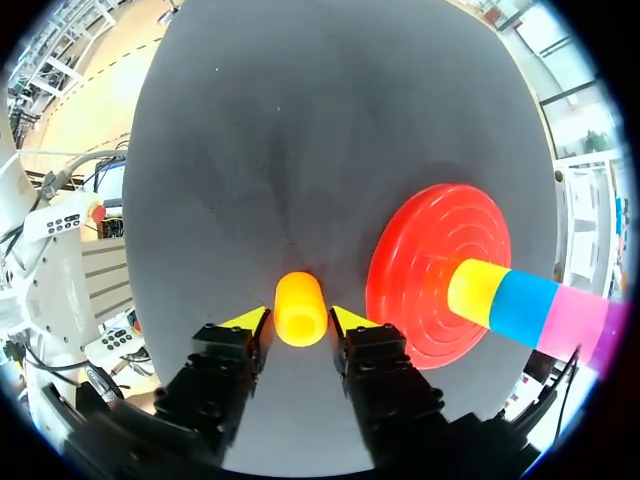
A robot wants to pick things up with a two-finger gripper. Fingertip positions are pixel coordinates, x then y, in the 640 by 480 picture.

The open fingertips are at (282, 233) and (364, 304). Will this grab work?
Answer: No

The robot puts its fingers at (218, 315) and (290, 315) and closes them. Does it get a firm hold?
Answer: No

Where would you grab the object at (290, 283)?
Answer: [[263, 305], [339, 298]]

